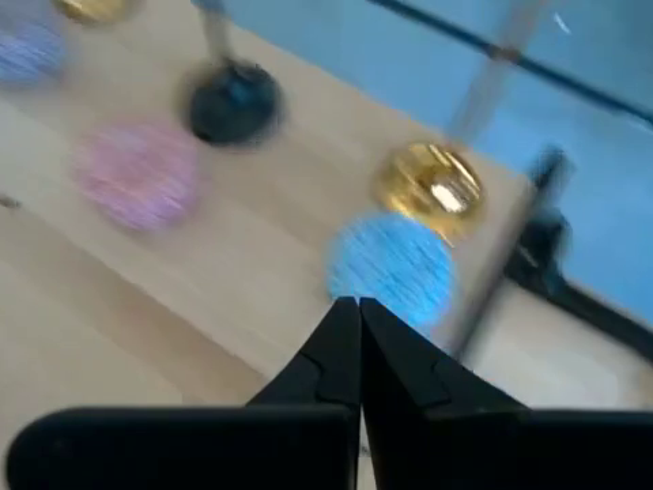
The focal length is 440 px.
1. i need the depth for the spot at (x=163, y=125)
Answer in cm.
I'd estimate 25.1 centimetres.
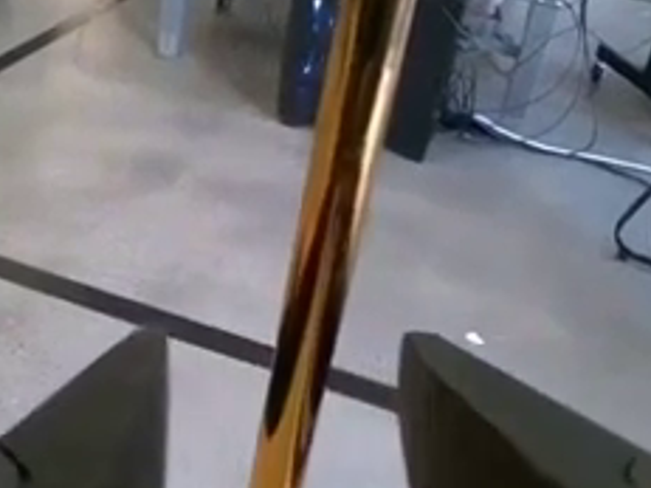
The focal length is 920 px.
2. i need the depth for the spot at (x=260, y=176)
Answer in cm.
I'd estimate 240.7 centimetres.
